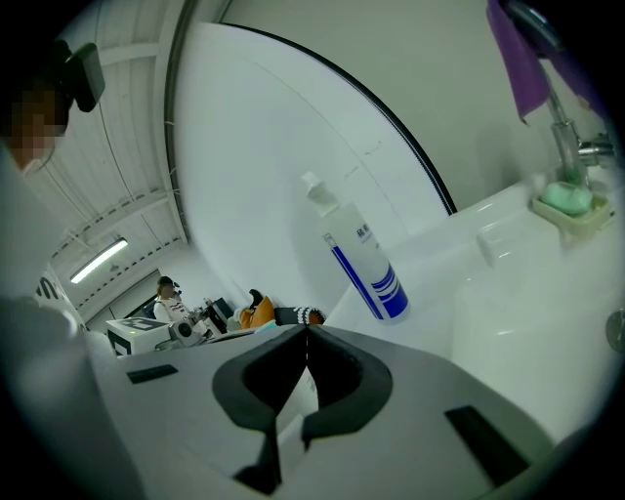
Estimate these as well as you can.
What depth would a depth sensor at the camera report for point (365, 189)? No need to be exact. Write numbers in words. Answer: three hundred millimetres
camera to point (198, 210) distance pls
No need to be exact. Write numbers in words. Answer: one thousand two hundred eighty-five millimetres
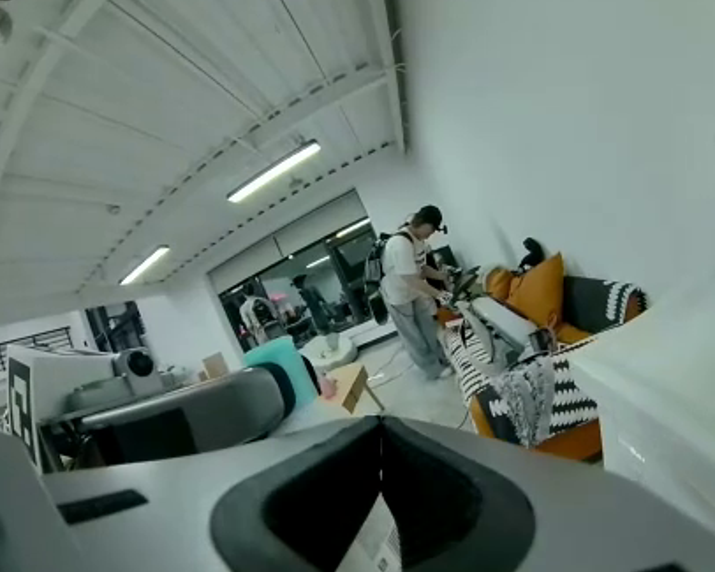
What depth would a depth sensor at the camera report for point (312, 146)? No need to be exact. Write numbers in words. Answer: two thousand four hundred sixty-two millimetres
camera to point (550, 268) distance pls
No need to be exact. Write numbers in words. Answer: one thousand seventeen millimetres
